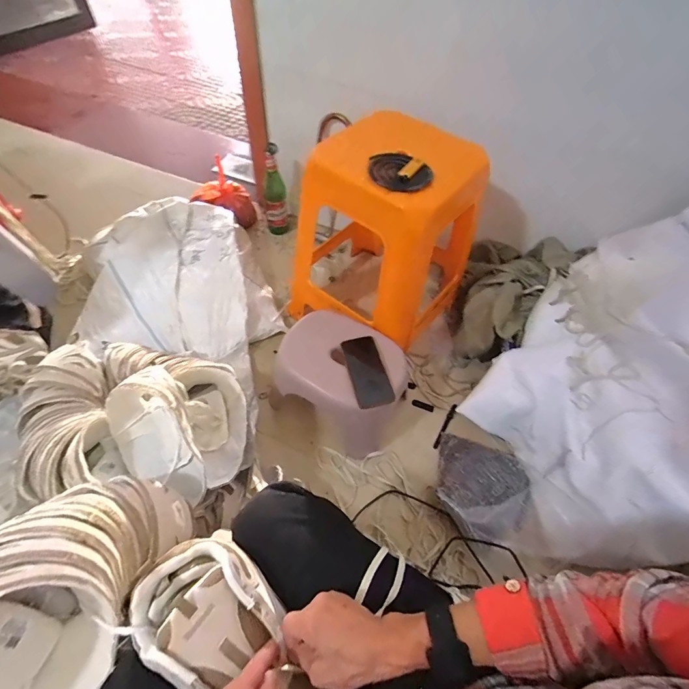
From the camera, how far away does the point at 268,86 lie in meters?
1.058

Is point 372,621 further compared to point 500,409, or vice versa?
point 500,409

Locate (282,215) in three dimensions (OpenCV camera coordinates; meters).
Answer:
(-0.205, -0.429, 1.256)

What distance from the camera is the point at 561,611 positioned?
32.0 cm

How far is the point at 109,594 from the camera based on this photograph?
39.4 centimetres

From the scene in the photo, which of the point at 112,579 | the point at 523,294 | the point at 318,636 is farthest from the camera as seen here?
the point at 523,294

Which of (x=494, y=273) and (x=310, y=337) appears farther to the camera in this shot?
(x=494, y=273)

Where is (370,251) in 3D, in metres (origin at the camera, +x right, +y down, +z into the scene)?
(0.084, -0.305, 1.238)

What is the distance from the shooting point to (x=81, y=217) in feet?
4.687

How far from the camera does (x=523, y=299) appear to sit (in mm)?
1033

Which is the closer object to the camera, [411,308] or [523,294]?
[411,308]

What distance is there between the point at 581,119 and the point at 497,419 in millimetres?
639

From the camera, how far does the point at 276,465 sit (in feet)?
2.709

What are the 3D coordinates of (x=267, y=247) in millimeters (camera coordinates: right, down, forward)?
(-264, -334, 1300)

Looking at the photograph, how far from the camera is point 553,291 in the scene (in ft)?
3.316

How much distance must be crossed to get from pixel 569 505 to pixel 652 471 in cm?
17.6

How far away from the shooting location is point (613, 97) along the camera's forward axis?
593 mm

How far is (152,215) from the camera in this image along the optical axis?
1.116 m

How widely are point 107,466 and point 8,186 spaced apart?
50.99 inches

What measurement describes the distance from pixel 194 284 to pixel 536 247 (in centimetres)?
92.5

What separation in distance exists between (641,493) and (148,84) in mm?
2682

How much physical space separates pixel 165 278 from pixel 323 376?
577mm

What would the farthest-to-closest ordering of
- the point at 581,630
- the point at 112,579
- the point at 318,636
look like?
the point at 112,579, the point at 318,636, the point at 581,630
